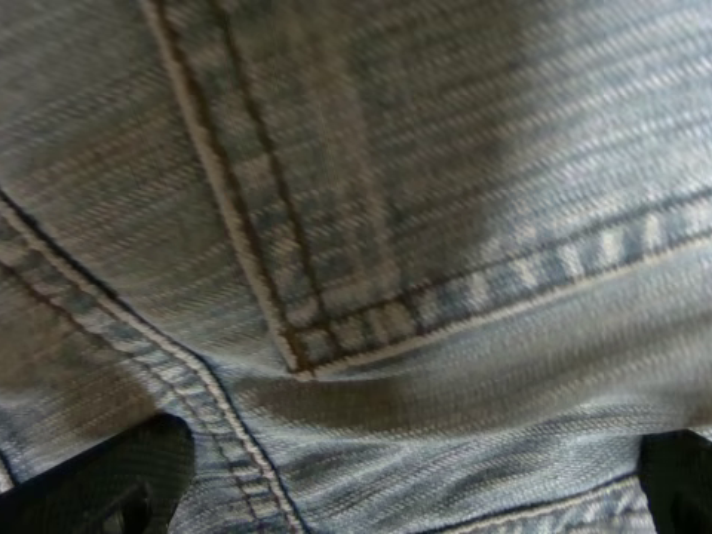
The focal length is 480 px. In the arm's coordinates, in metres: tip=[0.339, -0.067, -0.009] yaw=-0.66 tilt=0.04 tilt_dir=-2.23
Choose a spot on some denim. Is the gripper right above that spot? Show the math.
Denim: at (451, 239)
Going straight down, the gripper lands at: (411, 438)
Offset right in the image ≈ 0.006 m
Offset up in the image ≈ 0.043 m
Image right, in the arm's axes = (cos(yaw), sin(yaw)) = (cos(-0.66), sin(-0.66)) = (0.790, -0.613)
Image up, in the arm's axes = (-sin(yaw), cos(yaw)) = (0.613, 0.790)
Move = offset right × image right + offset up × image up = 0.006 × (0.790, -0.613) + 0.043 × (0.613, 0.790) = (0.031, 0.030) m
New position = tip + move = (0.339, -0.067) + (0.031, 0.030) = (0.370, -0.037) m
Distance to move = √(0.031² + 0.030²) = 0.043 m
Lined up (within 0.02 m)? 0.043 ≥ 0.02, so no
